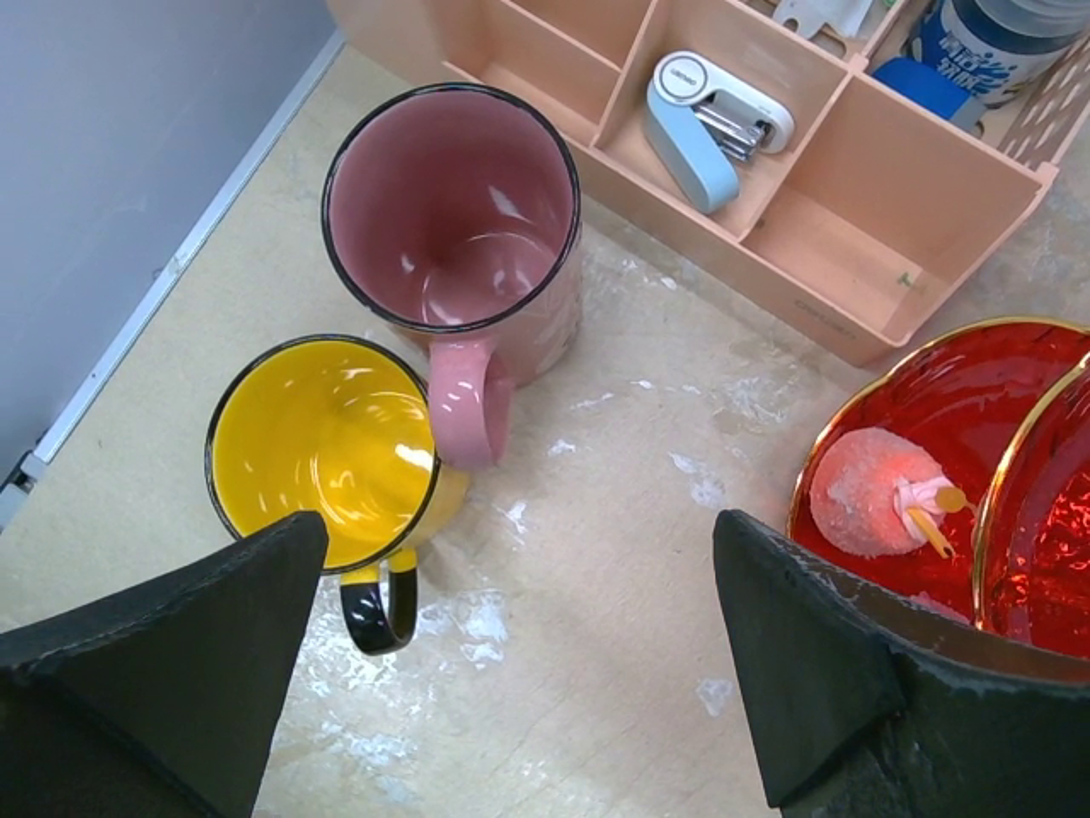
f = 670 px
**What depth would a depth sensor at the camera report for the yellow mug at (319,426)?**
31.1 cm

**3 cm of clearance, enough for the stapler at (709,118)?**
no

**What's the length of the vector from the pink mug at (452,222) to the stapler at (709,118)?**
12.4 cm

